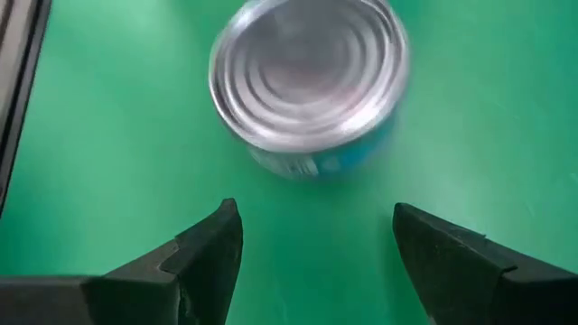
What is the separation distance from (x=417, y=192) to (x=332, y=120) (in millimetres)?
51

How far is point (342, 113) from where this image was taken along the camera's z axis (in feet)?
0.330

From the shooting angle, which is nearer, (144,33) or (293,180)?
(293,180)

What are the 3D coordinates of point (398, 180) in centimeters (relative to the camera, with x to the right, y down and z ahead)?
(4.5, 0.7, 12.4)

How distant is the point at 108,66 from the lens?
0.186 meters

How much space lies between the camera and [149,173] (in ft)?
0.505

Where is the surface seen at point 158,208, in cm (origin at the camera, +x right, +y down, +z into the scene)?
(-6.8, 2.2, 14.6)

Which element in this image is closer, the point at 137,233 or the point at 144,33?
the point at 137,233

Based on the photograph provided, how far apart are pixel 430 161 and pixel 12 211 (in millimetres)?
226

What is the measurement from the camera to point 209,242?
0.072 metres

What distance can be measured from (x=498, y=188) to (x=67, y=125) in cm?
23.2

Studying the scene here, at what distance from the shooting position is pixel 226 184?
142 millimetres

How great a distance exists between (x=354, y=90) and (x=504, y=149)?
70 mm

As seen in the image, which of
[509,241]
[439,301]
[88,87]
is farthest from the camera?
[88,87]

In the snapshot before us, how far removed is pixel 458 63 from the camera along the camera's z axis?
13.4 cm

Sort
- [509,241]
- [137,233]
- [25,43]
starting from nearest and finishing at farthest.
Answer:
1. [509,241]
2. [137,233]
3. [25,43]

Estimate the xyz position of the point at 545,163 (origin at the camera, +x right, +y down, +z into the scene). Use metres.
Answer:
(0.099, 0.000, 0.113)

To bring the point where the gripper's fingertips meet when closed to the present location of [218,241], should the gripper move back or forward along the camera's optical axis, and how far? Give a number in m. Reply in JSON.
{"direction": "back", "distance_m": 0.032}

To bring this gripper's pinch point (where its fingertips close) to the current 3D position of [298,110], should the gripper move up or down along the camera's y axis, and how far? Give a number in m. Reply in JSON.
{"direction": "up", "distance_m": 0.037}

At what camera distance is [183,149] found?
15.4 cm

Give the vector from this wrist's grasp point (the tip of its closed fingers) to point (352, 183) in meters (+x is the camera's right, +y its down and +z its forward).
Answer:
(0.015, -0.010, 0.019)

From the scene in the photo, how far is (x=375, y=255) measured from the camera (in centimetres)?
11.8

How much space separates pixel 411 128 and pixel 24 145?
22.6 cm

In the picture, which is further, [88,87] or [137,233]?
[88,87]

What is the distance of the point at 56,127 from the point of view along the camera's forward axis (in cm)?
17.9

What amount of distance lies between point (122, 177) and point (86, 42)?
0.360ft

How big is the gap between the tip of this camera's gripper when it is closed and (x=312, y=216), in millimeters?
19
